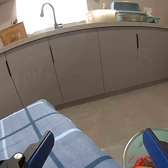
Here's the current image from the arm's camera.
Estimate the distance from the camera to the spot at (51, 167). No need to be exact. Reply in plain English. The camera is 179 mm from the spot at (51, 167).
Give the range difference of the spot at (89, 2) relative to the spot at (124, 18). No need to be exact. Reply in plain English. 282 mm more distance.
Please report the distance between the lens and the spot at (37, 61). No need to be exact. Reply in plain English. Estimated at 1004 mm.
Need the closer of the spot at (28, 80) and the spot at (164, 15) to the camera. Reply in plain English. The spot at (28, 80).
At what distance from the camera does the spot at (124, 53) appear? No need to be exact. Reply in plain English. It's about 1126 mm away.
